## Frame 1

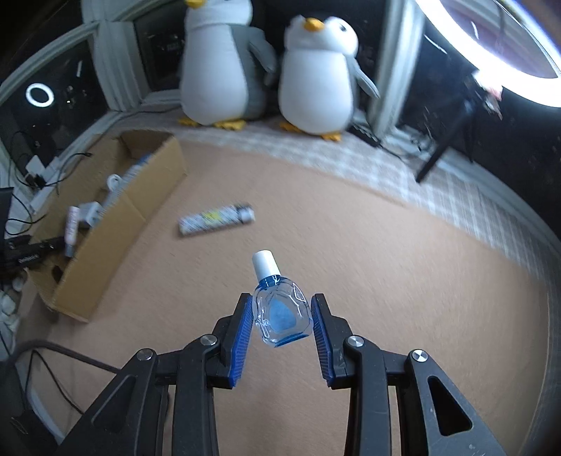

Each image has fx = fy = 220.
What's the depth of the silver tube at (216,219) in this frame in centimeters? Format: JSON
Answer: {"answer_cm": 22.5}
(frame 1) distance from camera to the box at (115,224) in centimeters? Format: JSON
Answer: {"answer_cm": 18.3}
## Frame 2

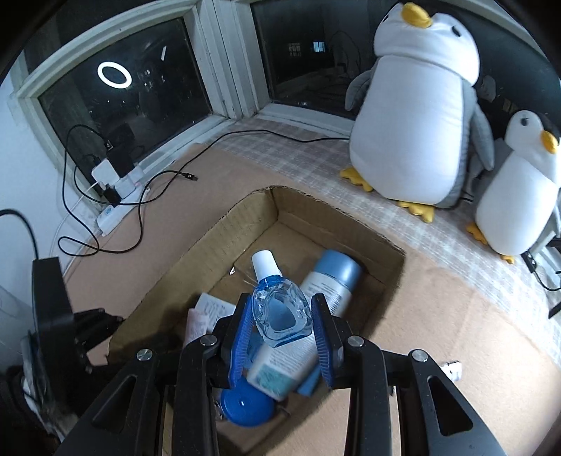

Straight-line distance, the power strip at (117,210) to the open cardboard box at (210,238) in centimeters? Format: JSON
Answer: {"answer_cm": 28.2}
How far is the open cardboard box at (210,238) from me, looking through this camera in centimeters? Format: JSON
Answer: {"answer_cm": 20.9}
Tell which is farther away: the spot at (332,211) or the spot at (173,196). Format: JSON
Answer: {"answer": "spot at (173,196)"}
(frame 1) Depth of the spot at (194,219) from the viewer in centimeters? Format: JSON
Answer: {"answer_cm": 22.6}
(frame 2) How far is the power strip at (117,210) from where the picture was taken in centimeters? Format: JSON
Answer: {"answer_cm": 32.8}
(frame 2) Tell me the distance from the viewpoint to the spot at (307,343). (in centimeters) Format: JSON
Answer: {"answer_cm": 16.1}
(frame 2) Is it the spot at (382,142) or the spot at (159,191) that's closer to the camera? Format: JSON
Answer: {"answer": "spot at (382,142)"}
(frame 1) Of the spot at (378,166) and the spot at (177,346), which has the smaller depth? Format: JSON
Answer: {"answer": "spot at (177,346)"}
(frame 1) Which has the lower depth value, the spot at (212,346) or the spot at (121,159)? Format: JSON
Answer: {"answer": "spot at (212,346)"}
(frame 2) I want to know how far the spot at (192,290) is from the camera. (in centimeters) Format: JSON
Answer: {"answer_cm": 21.5}
